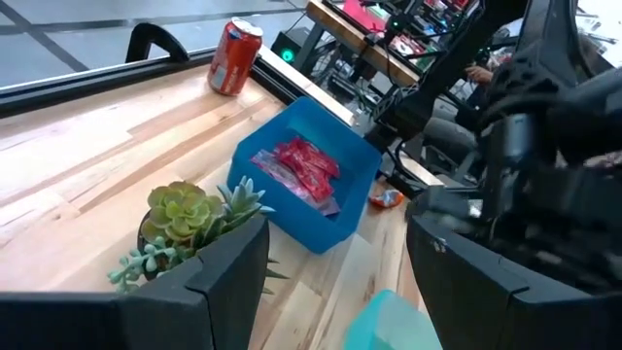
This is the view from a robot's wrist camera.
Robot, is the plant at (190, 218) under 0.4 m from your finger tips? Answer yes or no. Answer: Yes.
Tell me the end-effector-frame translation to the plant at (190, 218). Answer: Left 0.118 m, down 0.072 m and forward 0.151 m.
